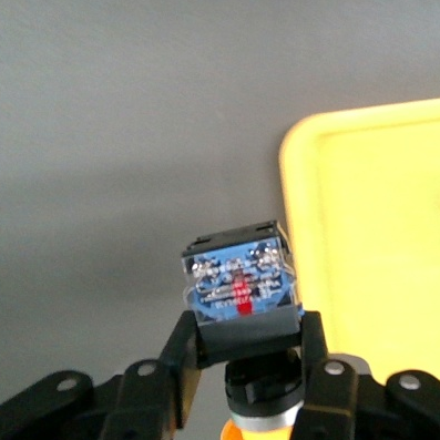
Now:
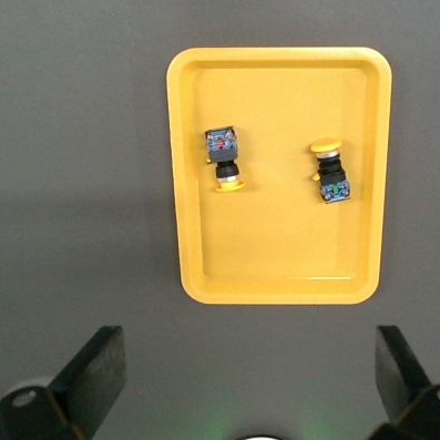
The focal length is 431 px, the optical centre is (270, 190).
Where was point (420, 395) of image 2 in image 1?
on the gripper
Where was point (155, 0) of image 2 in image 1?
[249, 47]
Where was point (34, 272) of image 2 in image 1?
hidden
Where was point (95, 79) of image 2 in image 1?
[170, 167]
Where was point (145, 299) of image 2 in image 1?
hidden
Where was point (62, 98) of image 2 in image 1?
[125, 198]
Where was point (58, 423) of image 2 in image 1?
on the gripper
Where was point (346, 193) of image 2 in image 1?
out of view
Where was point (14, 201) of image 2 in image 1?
[74, 337]
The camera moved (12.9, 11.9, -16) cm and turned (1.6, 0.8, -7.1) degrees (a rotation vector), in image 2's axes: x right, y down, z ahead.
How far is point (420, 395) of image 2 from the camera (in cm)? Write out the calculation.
Match in image 1: it moves with the camera, so can't triangulate
Depth by eye: about 10.9 cm
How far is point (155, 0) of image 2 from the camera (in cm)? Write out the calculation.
Match in image 1: (249, 47)
Lens distortion: small
With the camera's turn undone = (249, 47) rotated by (-1.6, -0.8, 7.1) degrees = (260, 58)
Disparity in x = 260 - 155 = 105 px
Pixels from centre = 260 - 270 = -10 px
Depth = (focal length * move right - pixels from centre * move ahead) / disparity = (431 * 12.9 - (-10) * (-16)) / 105 = (5559.9 - 160) / 105 = 5399.9 / 105 = 51.4 cm
